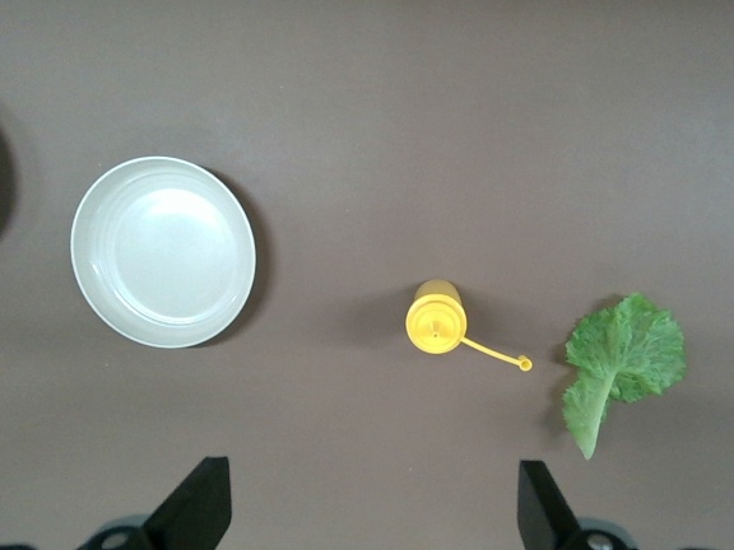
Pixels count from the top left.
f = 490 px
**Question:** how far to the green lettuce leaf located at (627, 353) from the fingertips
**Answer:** 40.3 cm

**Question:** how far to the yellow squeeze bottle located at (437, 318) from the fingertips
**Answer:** 21.2 cm

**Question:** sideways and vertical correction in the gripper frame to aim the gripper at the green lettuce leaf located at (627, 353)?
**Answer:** right 23.2 cm; down 4.0 cm

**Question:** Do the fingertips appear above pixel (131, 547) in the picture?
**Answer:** yes

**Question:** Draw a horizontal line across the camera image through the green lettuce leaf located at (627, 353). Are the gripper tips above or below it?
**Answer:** below

